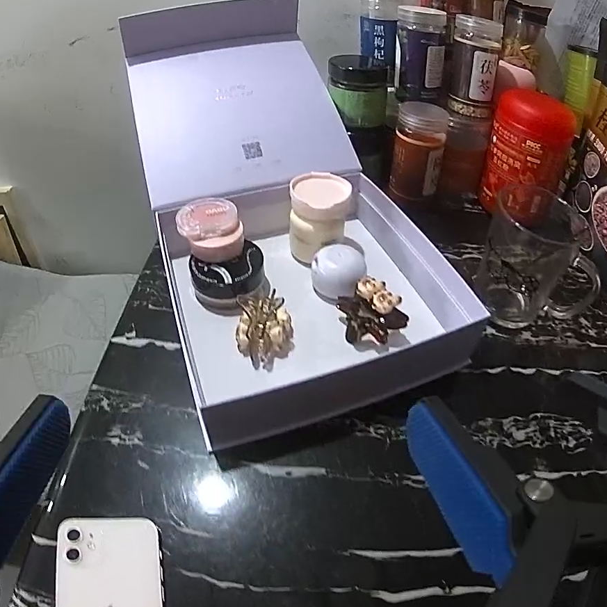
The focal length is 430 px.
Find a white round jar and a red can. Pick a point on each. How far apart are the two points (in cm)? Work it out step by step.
White round jar: at (339, 273), depth ≈ 36.4 cm
Red can: at (525, 155), depth ≈ 38.7 cm
Gap across the image ≈ 26.7 cm
Depth gap = 38.7 - 36.4 = 2.3 cm
Straight-line distance = sqrt(gap across the image^2 + depth gap^2) = sqrt(26.7^2 + 2.3^2) = 26.8 cm
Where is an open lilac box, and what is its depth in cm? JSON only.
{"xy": [329, 393], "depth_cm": 27.7}
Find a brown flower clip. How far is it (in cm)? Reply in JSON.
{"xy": [370, 311], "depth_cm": 33.3}
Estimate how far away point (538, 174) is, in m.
0.390
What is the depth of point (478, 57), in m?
0.385
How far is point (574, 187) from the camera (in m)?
0.404
